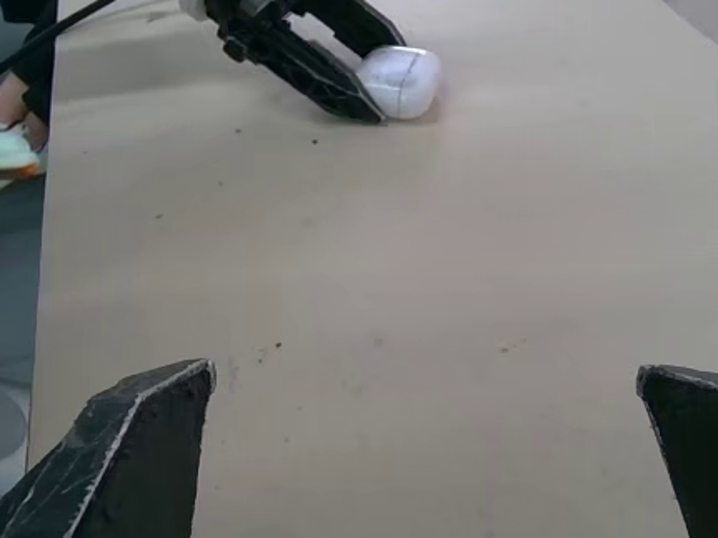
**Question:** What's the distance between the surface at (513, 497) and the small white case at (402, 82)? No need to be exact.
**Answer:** The distance from the surface at (513, 497) to the small white case at (402, 82) is 22 centimeters.

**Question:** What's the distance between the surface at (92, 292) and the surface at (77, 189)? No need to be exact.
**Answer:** The distance from the surface at (92, 292) to the surface at (77, 189) is 7 centimeters.

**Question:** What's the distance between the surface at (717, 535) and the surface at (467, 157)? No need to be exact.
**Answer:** The distance from the surface at (717, 535) to the surface at (467, 157) is 26 centimeters.

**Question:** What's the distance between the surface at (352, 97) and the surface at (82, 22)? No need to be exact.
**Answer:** The distance from the surface at (352, 97) to the surface at (82, 22) is 21 centimeters.

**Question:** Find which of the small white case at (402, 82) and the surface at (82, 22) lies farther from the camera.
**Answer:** For the small white case at (402, 82) versus the surface at (82, 22), the deeper object is the surface at (82, 22).

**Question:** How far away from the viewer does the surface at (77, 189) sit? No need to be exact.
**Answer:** The surface at (77, 189) sits 32 centimeters from the camera.

